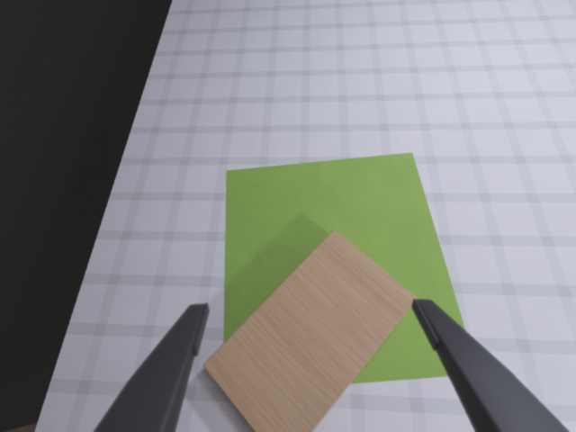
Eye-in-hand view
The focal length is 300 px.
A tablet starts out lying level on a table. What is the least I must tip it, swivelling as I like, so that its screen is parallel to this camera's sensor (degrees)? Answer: 25
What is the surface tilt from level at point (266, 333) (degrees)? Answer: 0
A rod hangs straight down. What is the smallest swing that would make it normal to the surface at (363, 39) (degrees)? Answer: 0
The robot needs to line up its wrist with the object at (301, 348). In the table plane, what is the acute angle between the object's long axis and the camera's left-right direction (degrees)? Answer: 46
